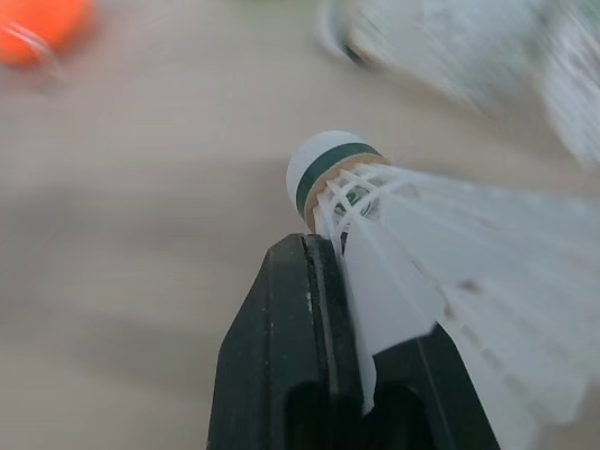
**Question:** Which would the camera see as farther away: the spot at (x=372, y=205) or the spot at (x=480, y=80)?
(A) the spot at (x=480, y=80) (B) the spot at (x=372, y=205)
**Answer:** A

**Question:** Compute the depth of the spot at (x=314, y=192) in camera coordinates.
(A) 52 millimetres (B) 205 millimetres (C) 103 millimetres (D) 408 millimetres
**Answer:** C

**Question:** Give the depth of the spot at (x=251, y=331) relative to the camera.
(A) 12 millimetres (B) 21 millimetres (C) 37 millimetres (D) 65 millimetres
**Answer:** D

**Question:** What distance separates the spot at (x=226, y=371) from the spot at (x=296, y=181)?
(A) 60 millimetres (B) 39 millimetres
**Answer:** A

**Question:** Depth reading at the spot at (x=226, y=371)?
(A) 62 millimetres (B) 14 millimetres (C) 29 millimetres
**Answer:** A

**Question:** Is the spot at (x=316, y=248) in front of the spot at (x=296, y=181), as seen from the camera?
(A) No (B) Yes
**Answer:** B

